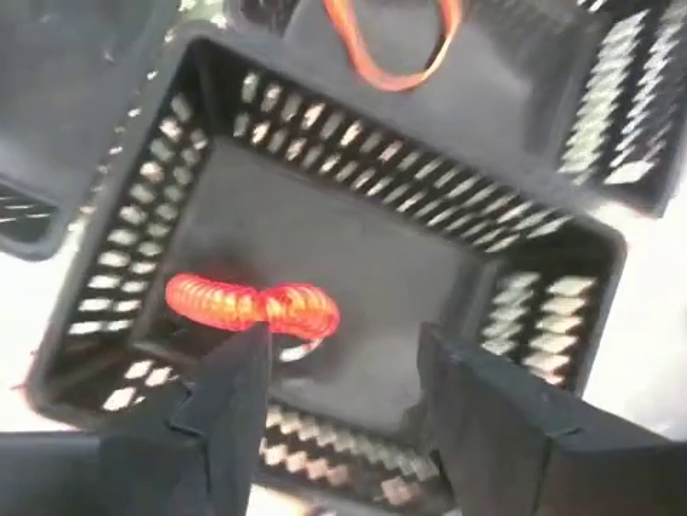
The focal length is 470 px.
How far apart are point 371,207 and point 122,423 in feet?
0.47

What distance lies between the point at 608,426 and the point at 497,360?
0.95 inches

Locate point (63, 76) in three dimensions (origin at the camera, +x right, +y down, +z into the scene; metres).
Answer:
(-0.102, -0.066, 0.160)

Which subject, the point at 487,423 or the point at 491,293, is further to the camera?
the point at 491,293

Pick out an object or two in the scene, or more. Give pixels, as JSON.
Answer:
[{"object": "red coiled band", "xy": [249, 304]}, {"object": "black mesh basket", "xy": [357, 244]}, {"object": "orange band", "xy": [385, 50]}]

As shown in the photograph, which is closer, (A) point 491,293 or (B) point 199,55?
(B) point 199,55

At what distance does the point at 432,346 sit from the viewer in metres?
0.10

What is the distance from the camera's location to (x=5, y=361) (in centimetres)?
28.3

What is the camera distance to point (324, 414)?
0.18 meters

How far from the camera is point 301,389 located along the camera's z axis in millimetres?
179

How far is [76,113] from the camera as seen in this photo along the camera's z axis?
161mm

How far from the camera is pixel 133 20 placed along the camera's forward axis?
0.17 m

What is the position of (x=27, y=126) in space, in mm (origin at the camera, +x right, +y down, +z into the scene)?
(-113, -47, 157)

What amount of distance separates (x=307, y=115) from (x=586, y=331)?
113 mm

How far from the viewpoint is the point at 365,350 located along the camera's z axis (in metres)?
0.19

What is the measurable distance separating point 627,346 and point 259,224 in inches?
14.52

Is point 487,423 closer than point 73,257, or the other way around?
point 487,423

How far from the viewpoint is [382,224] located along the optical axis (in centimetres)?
18.9
